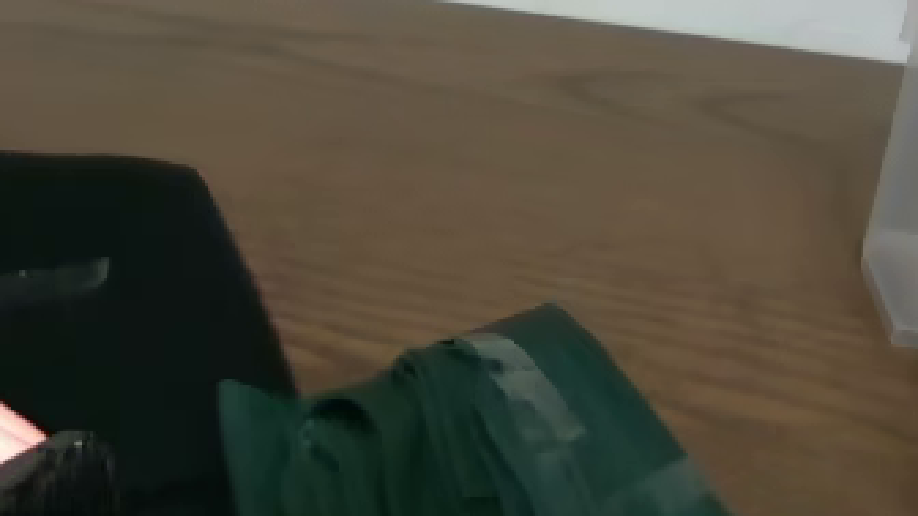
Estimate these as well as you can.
gripper-frame in-plane gripper move to the green cloth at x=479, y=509 - left: 0.9 cm / down: 10.4 cm
forward reach from the fingertips to the green cloth - 9.0 cm
